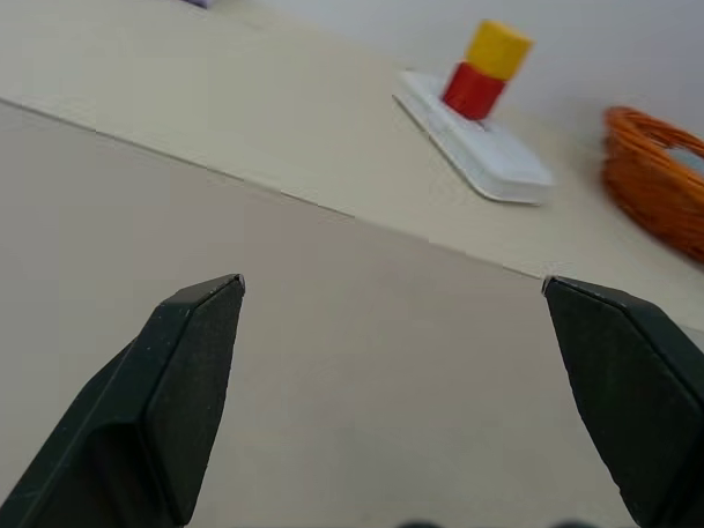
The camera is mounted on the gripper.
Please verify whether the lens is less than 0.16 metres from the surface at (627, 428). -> yep
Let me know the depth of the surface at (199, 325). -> That's 0.077 metres.
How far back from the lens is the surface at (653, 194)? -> I'd say 0.460 metres.
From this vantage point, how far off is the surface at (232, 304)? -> Roughly 0.098 metres.
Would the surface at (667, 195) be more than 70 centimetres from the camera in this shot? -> nope
